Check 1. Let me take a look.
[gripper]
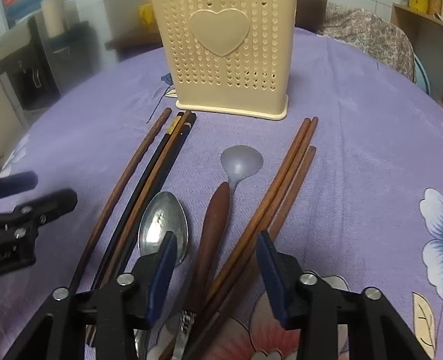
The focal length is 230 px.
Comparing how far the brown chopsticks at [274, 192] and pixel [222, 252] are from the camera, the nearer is pixel [222, 252].
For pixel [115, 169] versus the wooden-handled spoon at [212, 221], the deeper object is pixel [115, 169].
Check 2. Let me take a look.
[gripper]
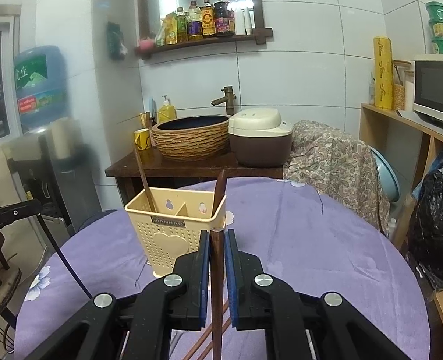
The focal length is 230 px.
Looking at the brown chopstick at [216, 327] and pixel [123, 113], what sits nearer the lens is the brown chopstick at [216, 327].
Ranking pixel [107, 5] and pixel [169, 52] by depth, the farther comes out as pixel [169, 52].
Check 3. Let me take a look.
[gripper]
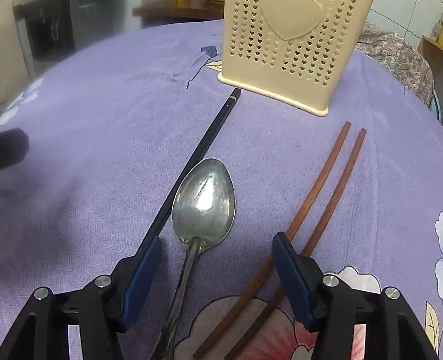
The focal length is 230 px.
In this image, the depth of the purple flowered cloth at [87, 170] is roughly fifteen centimetres.
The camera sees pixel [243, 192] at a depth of fifteen centimetres.
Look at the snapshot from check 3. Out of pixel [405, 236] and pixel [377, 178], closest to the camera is pixel [405, 236].
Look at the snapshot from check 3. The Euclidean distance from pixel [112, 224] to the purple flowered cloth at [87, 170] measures five centimetres.
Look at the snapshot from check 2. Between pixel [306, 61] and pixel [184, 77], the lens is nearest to pixel [306, 61].
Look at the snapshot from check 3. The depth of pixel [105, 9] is sixty-four centimetres.
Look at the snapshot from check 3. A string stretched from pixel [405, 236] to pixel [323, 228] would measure nine centimetres.
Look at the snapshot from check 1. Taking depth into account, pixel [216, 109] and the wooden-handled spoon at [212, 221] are fifteen centimetres apart.
